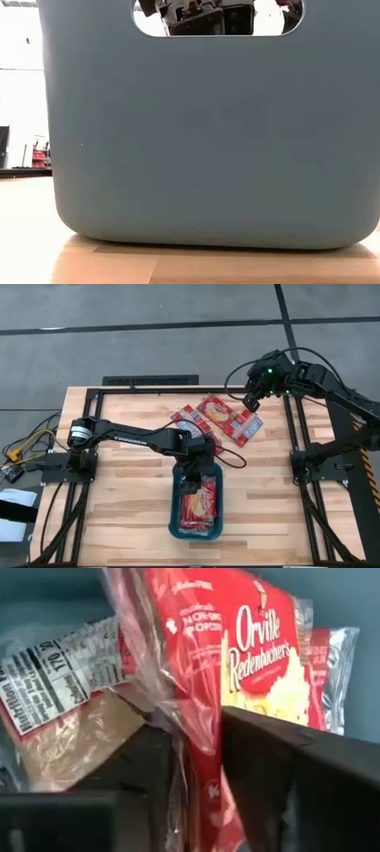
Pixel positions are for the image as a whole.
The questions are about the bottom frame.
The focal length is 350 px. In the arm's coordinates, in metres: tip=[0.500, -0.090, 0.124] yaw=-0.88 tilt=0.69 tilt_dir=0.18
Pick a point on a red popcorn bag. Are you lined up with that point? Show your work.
Red popcorn bag: pixel (246, 651)
Spot straight below the gripper: (194, 724)
Offset right in the image ≈ 0.017 m
Offset up in the image ≈ 0.024 m
Image right, in the arm's axes = (cos(yaw), sin(yaw)) = (cos(-0.88), sin(-0.88)) = (0.637, -0.771)
Image up, in the arm's axes = (-sin(yaw), cos(yaw)) = (0.771, 0.637)
Move = offset right × image right + offset up × image up = 0.017 × (0.637, -0.771) + 0.024 × (0.771, 0.637) = (0.029, 0.002) m
New position = tip + move = (0.500, -0.090) + (0.029, 0.002) = (0.529, -0.088) m
Length of the move = √(0.029² + 0.002²) = 0.029 m
Lined up (within 0.02 m)? 0.029 ≥ 0.02, so no
